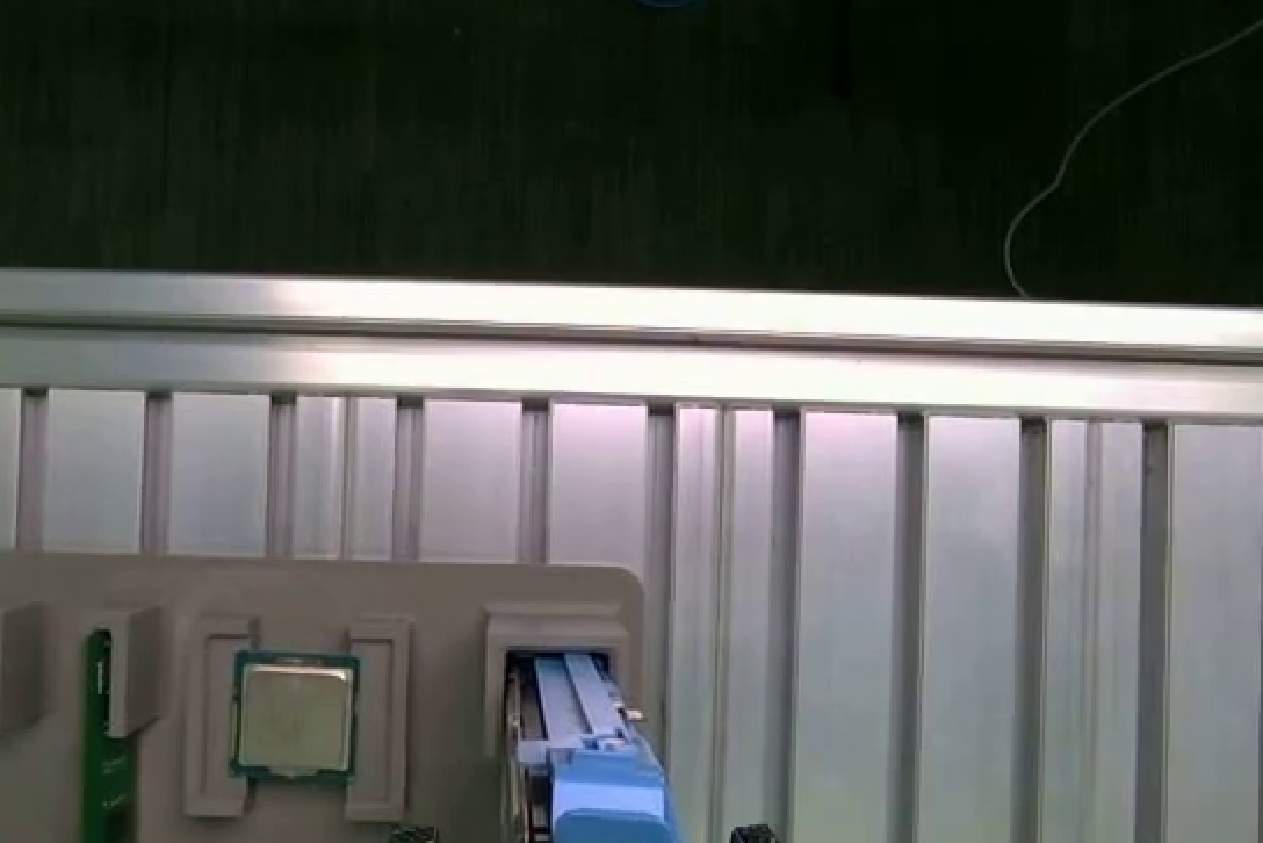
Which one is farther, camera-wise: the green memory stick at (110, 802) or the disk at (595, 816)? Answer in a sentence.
Of the two, the green memory stick at (110, 802) and the disk at (595, 816), the farther is the green memory stick.

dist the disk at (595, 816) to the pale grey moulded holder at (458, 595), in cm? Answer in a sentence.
The Euclidean distance from the disk at (595, 816) to the pale grey moulded holder at (458, 595) measures 15.6 cm.

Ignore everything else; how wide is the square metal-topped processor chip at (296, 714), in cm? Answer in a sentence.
To grasp the square metal-topped processor chip at (296, 714), the gripper must open about 3.6 cm.

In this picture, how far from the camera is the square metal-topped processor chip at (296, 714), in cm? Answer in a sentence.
Relative to the camera, the square metal-topped processor chip at (296, 714) sits at a depth of 26.6 cm.

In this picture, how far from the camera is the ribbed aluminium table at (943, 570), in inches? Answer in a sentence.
The ribbed aluminium table at (943, 570) has a depth from the camera of 11.4 in.

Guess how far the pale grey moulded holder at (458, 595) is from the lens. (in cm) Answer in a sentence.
The depth of the pale grey moulded holder at (458, 595) is 28.0 cm.

